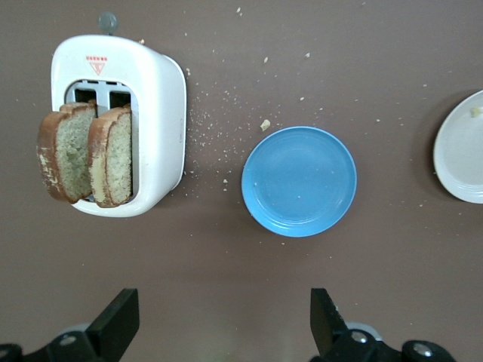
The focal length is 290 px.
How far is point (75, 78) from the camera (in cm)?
33.4
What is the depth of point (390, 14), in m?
0.456
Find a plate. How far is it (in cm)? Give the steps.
Pixel: (299, 179)
Opposite edges: (241, 181), (356, 181)
Span in the image = 356 − 241 = 115 px
Real span ≈ 19.7 cm
Depth = focal length × real span / span in the image = 290 × 19.7 / 115 = 49.7 cm
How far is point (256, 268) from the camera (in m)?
0.574
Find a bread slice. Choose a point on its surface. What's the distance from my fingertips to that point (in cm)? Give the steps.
Where the fingertips would meet: pixel (225, 294), depth ≈ 16.4 cm
Bread slice: pixel (64, 128), depth ≈ 29.8 cm
Ahead = object depth − fingertip depth = 29.8 − 16.4 = 13.4 cm
Right of the fingertips ≈ -17.4 cm
Down from the fingertips ≈ -11.9 cm
Straight-line distance = √(ahead² + right² + down²) = √(13.4² + (-17.4)² + (-11.9)²) = 25.0 cm
